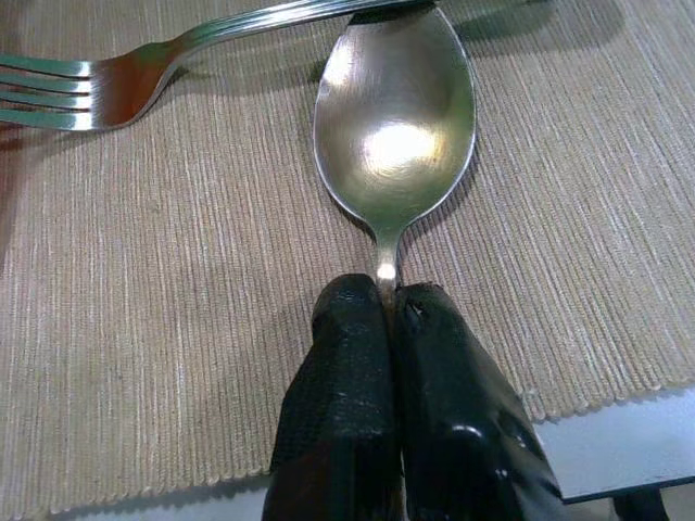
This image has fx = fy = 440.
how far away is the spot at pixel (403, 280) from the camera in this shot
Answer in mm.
122
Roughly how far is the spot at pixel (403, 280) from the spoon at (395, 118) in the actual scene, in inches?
1.7
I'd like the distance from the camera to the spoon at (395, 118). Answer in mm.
116
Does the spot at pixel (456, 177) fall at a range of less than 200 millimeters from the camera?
yes
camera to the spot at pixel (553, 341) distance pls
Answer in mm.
103
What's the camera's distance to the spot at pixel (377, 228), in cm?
11.4
